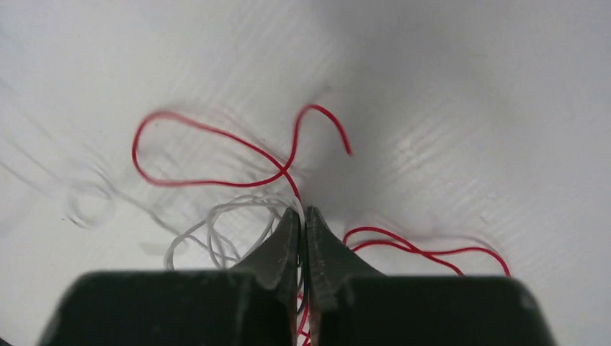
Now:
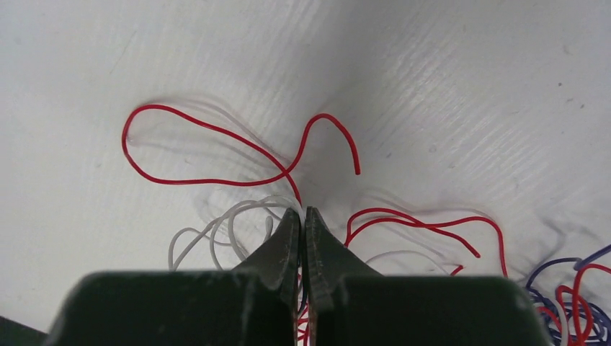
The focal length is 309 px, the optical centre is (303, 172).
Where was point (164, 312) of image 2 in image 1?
on the gripper
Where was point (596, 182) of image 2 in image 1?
out of view
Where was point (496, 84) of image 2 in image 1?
out of view
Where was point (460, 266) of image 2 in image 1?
out of view
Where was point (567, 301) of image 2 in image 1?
out of view
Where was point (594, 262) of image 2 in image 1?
out of view
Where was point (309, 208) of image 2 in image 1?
on the gripper
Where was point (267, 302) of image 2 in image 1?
on the gripper
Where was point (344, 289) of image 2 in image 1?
on the gripper
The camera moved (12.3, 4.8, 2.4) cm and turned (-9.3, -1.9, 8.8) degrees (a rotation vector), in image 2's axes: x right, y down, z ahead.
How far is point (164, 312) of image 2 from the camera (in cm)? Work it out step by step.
Same point in image 1: it moves with the camera, so can't triangulate
Depth by eye ≈ 2.9 cm
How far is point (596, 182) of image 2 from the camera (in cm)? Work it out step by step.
Same point in image 1: out of view, so can't triangulate
Depth by eye ≈ 12.9 cm
